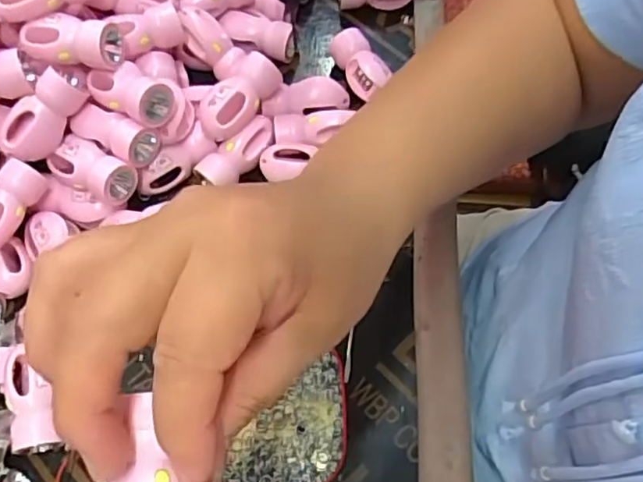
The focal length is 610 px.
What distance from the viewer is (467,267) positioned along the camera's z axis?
0.508 metres

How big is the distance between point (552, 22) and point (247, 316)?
0.814 feet

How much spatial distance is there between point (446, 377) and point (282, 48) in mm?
286

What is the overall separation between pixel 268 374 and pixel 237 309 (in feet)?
0.117

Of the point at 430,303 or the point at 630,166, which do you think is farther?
the point at 430,303

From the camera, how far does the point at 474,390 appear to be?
0.410m

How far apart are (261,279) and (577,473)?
0.577 feet

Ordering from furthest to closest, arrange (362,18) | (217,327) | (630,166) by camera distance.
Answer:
(362,18) > (630,166) > (217,327)

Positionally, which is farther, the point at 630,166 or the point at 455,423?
the point at 455,423

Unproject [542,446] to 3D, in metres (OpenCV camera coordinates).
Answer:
(0.112, 0.104, 0.307)

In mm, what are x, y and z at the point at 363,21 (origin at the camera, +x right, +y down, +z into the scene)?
(36, -188, 525)

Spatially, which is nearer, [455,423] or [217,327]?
[217,327]

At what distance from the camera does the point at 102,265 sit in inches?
7.57

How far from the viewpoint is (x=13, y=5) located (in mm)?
388

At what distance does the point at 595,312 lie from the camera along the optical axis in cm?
25.7

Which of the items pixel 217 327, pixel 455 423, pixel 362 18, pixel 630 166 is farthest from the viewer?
pixel 362 18

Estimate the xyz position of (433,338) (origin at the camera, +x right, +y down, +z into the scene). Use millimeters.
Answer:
(72, 63, 395)

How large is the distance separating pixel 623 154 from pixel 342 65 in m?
0.276

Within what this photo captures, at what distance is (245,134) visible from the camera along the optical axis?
17.15 inches

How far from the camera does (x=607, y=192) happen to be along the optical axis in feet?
0.837

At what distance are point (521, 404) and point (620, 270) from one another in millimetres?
116

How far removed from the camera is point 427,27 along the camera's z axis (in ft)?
1.708

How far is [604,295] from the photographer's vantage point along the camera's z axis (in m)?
0.252
